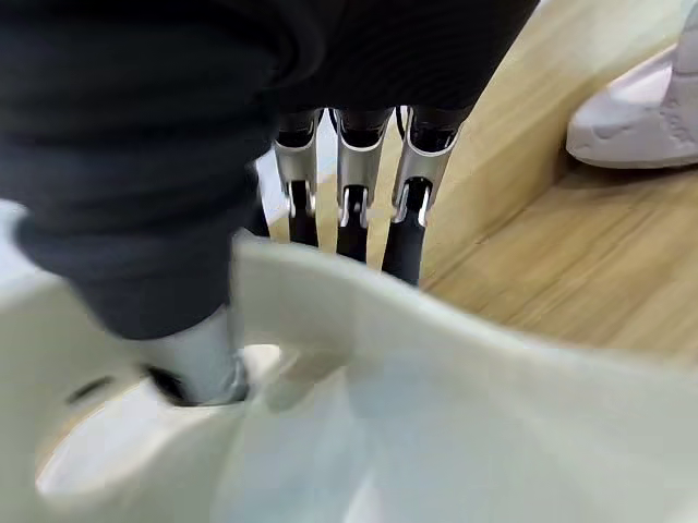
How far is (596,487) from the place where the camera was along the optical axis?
84mm

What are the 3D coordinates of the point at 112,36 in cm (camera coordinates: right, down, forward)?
(-2.4, -2.6, 3.7)

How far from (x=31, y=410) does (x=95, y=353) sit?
1.09 inches

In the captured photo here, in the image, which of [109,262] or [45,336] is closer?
[109,262]

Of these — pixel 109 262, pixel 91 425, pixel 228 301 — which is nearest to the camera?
pixel 109 262

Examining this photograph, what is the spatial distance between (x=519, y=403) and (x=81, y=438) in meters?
0.178

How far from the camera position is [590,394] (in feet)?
0.310

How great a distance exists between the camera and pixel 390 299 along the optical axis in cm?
10.5

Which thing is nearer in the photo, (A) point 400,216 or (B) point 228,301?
(B) point 228,301

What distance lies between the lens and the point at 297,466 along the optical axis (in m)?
0.125

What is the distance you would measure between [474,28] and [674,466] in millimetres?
105

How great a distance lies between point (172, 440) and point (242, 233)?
0.104 meters

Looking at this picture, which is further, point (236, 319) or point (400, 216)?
point (400, 216)

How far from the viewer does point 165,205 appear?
0.179ft

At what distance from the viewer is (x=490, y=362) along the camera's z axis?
0.351 feet

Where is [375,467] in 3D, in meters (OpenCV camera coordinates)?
(0.014, 0.064, 0.116)

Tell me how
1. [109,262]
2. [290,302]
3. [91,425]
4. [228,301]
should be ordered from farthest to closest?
[91,425]
[290,302]
[228,301]
[109,262]

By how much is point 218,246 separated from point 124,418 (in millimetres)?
134

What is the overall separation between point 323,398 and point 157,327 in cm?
7.3

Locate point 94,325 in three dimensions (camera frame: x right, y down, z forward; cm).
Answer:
(-7.1, 1.4, 10.2)

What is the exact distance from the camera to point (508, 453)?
0.321ft

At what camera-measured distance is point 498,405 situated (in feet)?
0.338

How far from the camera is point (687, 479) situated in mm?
76
